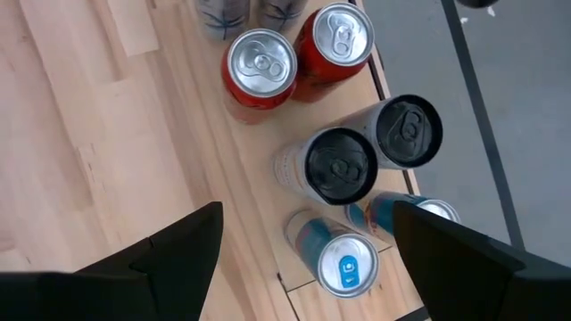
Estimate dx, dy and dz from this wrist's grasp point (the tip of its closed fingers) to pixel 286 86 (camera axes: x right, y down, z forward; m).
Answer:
(-0.008, -0.079, 0.121)

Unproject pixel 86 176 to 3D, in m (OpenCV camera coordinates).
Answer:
(-0.241, 0.018, 0.352)

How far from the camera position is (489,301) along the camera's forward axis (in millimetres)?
62

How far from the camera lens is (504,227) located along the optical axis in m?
1.467

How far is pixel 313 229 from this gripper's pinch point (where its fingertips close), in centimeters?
16.3

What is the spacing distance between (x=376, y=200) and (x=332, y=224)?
68 millimetres

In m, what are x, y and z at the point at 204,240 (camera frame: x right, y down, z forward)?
(-0.023, 0.023, 0.086)

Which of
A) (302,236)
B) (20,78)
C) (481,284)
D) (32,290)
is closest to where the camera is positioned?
(32,290)

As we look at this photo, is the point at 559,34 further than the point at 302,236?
Yes

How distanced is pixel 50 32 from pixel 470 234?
46.2 centimetres

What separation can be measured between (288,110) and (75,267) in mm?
323

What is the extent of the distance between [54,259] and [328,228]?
0.333 metres

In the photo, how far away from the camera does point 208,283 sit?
90mm

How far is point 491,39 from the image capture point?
146.8 centimetres

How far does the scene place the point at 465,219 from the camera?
142.4 centimetres

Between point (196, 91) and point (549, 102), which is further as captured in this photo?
point (549, 102)

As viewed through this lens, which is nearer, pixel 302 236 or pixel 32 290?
pixel 32 290

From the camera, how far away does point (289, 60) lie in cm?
23.1

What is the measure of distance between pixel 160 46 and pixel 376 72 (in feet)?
0.971

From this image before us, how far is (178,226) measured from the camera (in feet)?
0.271

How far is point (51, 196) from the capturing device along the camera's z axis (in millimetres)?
344

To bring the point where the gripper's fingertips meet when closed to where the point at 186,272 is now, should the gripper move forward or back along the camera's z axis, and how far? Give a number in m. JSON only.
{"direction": "back", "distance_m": 0.034}

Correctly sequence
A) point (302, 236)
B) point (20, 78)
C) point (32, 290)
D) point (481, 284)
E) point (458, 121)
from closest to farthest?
point (32, 290)
point (481, 284)
point (302, 236)
point (20, 78)
point (458, 121)

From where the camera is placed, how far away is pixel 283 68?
0.754ft

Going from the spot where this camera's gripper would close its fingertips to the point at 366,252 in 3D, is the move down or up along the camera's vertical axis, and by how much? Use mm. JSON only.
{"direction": "down", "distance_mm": 55}

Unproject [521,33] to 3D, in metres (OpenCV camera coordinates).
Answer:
(1.252, -0.676, 1.505)

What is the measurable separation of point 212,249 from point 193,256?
15mm
